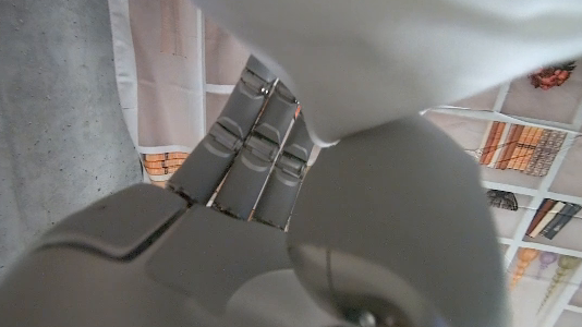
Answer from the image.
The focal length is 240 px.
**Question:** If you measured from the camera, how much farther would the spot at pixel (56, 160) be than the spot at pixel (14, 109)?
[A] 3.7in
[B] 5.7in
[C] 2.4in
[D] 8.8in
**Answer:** [A]

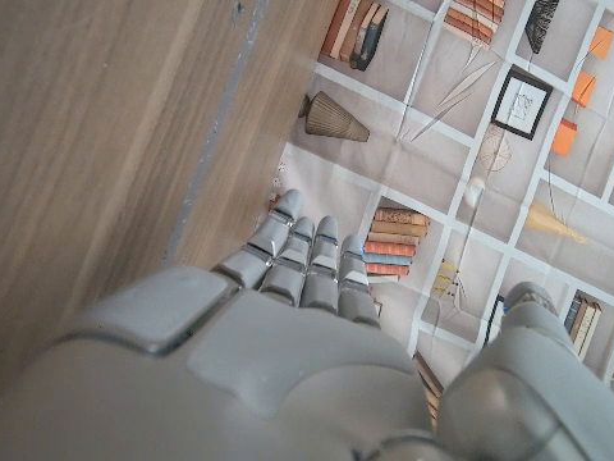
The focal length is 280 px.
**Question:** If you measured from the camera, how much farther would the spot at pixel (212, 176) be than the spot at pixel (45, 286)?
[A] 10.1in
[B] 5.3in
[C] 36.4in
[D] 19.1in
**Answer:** [B]

